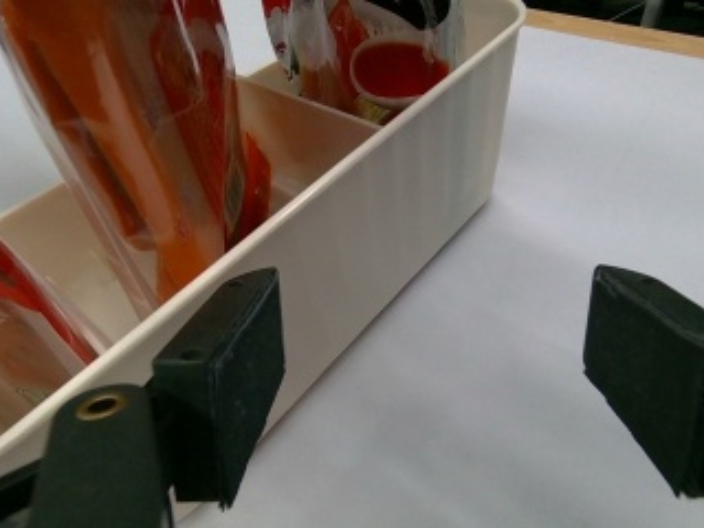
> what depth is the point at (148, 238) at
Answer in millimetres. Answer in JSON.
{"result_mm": 112}
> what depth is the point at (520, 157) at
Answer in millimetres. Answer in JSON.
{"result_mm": 261}
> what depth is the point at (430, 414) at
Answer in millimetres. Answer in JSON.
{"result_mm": 175}
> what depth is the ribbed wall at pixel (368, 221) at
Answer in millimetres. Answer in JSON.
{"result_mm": 154}
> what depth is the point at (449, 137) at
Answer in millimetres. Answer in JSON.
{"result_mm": 170}
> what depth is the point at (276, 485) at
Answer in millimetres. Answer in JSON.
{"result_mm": 169}
